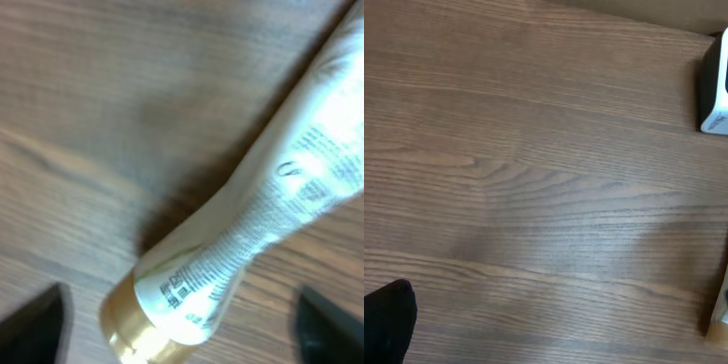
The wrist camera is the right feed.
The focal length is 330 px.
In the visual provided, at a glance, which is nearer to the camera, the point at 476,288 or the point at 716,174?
the point at 476,288

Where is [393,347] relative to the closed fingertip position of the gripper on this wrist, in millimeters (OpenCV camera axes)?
(-50, 9, -5)

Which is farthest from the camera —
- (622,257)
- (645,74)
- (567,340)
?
(645,74)

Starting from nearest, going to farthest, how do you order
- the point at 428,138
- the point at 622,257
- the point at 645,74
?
the point at 622,257 < the point at 428,138 < the point at 645,74

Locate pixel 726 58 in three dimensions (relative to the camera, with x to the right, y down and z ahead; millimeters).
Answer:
(222, -152, 380)

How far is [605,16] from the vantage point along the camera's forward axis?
18.95 inches

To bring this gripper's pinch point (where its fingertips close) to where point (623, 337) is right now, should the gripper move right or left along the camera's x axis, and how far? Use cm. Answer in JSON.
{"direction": "right", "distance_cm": 7.9}

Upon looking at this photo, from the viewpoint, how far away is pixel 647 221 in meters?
0.403

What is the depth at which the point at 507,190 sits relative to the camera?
1.340ft

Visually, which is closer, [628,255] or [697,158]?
[628,255]

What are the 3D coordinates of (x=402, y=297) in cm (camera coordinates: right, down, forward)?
(-3.9, 3.2, 9.4)

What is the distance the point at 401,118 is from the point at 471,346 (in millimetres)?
281

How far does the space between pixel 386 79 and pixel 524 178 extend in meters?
0.218

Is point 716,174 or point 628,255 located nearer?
point 628,255

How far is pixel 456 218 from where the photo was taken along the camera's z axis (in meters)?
0.398

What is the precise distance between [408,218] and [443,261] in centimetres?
6.5

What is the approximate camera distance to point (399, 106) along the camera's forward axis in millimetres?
432

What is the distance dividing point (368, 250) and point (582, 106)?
1.008 ft

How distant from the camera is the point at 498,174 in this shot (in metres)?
0.414

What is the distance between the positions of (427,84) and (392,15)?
11.6 cm

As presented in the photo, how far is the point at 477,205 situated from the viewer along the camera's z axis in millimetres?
403

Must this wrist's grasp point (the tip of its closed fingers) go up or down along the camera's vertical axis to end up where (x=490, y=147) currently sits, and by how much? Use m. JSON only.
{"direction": "up", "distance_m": 0.076}

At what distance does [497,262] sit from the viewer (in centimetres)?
38.6

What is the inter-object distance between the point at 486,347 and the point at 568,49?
0.393 meters

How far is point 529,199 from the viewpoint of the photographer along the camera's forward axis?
0.406m

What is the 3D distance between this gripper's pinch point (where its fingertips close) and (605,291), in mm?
308

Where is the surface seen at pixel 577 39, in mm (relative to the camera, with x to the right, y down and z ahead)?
(46, -204, 469)
